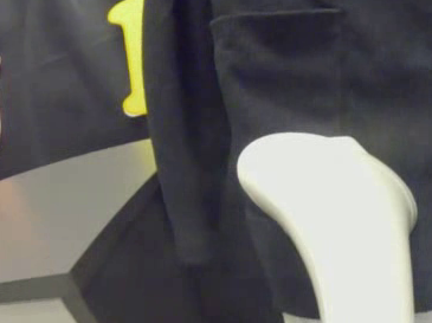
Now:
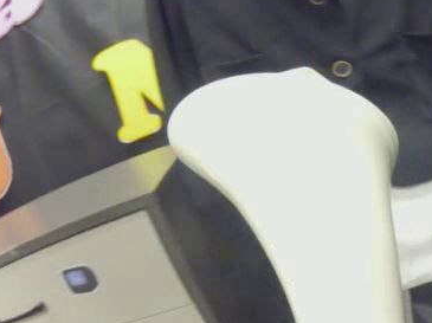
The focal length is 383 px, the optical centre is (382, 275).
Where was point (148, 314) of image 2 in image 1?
out of view
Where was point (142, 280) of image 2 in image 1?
out of view
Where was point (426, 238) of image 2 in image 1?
out of view
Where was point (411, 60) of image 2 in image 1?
out of view
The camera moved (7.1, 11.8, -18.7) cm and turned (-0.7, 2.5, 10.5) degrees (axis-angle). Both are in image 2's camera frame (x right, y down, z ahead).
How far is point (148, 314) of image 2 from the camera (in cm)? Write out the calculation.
Match in image 1: out of view, so can't triangulate
Estimated depth ≈ 39.3 cm
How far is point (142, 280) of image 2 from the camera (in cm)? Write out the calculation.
Match in image 1: out of view, so can't triangulate
Estimated depth ≈ 36.6 cm
